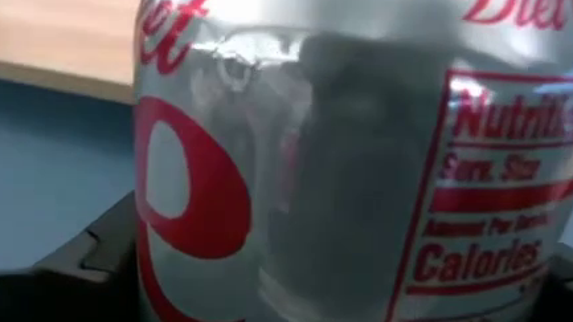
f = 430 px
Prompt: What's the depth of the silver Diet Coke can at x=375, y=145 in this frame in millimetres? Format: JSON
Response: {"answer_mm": 50}

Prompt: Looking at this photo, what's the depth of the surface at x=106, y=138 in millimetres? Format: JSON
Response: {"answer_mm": 242}

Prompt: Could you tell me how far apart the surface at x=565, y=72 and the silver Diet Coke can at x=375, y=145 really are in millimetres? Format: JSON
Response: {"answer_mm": 24}

